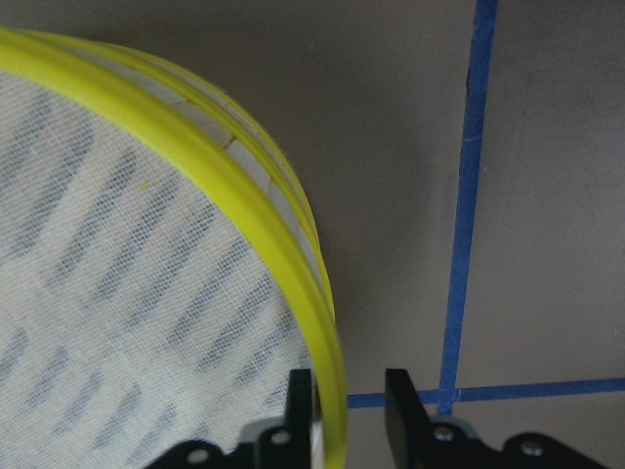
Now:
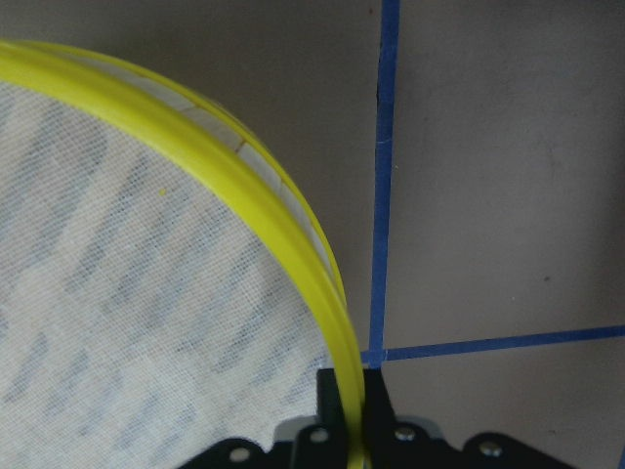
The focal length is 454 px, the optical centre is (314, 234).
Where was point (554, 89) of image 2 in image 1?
out of view
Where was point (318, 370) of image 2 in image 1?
moved
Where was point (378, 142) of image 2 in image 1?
[465, 139]
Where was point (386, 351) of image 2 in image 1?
[459, 390]
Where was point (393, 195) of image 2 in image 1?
[479, 205]
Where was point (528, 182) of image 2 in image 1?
out of view
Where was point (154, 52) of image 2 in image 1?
[206, 27]
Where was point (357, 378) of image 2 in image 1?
on the gripper
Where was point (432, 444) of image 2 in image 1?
on the gripper
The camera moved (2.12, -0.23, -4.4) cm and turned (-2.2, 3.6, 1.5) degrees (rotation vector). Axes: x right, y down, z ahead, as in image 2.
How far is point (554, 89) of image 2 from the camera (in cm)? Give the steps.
Same point in image 1: out of view, so can't triangulate
Depth by eye ~ 27.6 cm
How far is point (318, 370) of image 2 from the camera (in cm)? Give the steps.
Same point in image 1: it moved, so can't triangulate
Depth by eye ~ 15.7 cm
